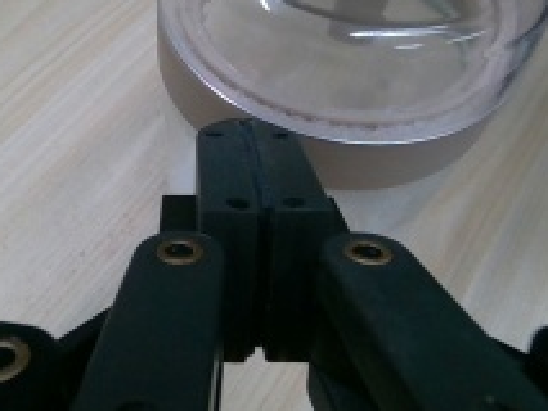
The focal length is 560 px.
The real-world distance between the spot at pixel (541, 111) and the spot at pixel (497, 214) is approximately 5.7cm.
Between the spot at pixel (235, 193) and the spot at pixel (469, 245), the distance is 13.9cm.
Of the spot at pixel (232, 201) and the spot at pixel (497, 214), the one sitting further away is the spot at pixel (497, 214).
Compared with the spot at pixel (333, 391), the spot at pixel (541, 111) is farther from the lens by 16.0cm.
